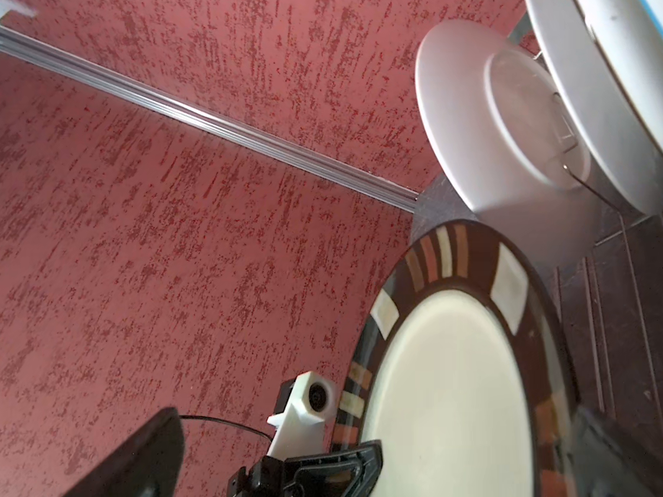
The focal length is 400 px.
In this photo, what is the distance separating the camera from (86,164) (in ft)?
2.710

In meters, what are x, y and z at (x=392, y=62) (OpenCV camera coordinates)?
(0.102, -0.289, 0.626)

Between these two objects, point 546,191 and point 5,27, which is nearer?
point 546,191

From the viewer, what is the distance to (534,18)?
18.4 cm

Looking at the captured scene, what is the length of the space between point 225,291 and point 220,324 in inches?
2.35

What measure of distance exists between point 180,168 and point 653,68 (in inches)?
33.64

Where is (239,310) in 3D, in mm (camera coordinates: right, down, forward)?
(-172, 107, 803)

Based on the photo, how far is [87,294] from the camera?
75.8 cm

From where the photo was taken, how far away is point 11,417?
68.5cm

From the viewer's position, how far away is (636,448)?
3.05 inches

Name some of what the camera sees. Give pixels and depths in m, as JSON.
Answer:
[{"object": "plate", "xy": [454, 412], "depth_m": 0.194}]

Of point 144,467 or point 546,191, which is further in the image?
point 546,191

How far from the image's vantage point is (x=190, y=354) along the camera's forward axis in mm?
763

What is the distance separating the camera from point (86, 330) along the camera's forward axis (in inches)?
29.12

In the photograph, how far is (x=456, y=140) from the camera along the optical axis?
0.238 m

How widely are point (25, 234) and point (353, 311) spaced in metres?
0.612

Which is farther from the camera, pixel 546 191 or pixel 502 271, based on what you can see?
pixel 546 191
